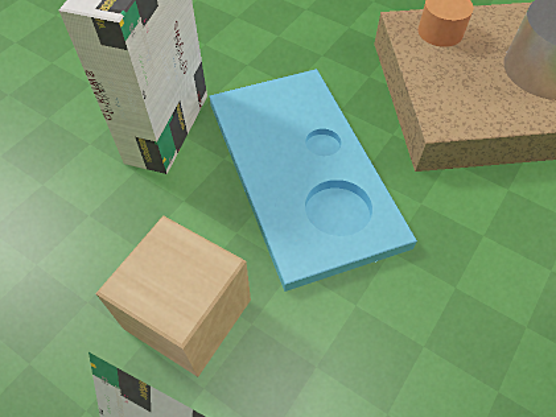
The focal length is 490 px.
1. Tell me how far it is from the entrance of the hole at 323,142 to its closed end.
0.5 cm.
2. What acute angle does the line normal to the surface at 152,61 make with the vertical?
90 degrees.
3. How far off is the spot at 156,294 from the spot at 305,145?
13.7 cm.
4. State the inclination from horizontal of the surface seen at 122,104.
90 degrees.
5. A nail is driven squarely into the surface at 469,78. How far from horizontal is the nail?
90 degrees.
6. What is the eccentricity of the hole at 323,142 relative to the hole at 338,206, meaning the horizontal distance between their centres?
4.8 cm.
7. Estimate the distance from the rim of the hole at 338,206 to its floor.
0.8 cm.
